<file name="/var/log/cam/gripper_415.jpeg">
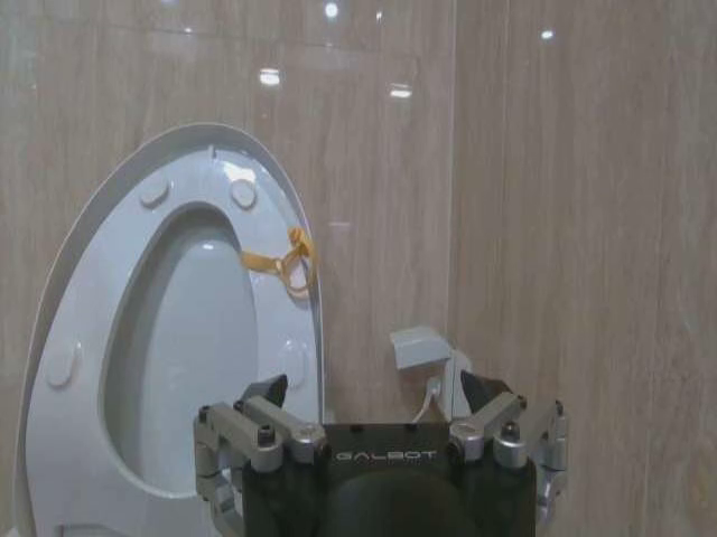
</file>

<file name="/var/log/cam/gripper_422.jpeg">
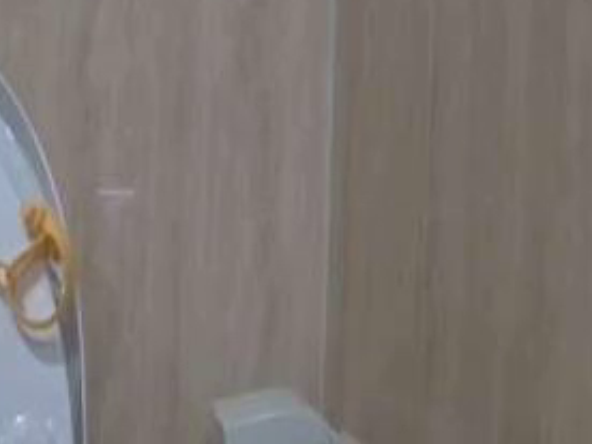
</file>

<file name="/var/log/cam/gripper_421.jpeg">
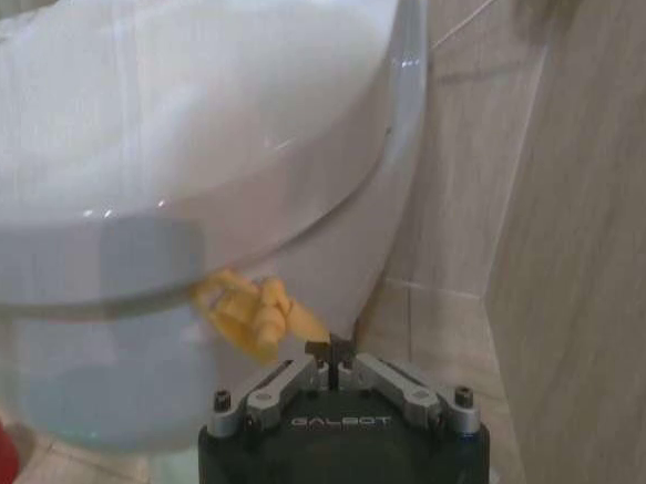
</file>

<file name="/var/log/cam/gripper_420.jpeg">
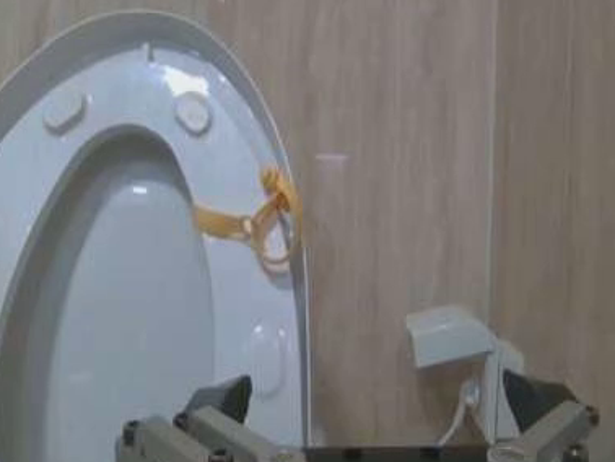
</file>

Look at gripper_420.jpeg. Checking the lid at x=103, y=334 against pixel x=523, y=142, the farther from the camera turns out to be pixel x=523, y=142.
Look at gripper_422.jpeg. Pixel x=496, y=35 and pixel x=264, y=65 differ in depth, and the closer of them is pixel x=496, y=35.
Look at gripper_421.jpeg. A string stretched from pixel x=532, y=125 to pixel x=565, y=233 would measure 228 mm.
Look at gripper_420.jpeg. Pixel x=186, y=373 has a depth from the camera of 564 mm.
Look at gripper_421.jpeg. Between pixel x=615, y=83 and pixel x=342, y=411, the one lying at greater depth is pixel x=615, y=83.
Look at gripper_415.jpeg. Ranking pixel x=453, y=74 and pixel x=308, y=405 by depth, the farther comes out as pixel x=453, y=74.
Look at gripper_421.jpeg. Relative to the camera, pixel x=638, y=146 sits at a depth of 374 mm.
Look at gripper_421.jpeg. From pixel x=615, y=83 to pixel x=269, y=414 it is 517 mm.
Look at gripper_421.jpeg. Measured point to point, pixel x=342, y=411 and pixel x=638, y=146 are 423 mm apart.
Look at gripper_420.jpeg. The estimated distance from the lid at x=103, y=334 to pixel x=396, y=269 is 445 mm.
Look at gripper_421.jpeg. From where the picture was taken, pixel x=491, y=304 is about 715 mm away.
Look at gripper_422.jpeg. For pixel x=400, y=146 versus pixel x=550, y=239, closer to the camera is pixel x=550, y=239.
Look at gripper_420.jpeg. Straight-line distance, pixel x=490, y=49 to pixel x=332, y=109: 271 mm.
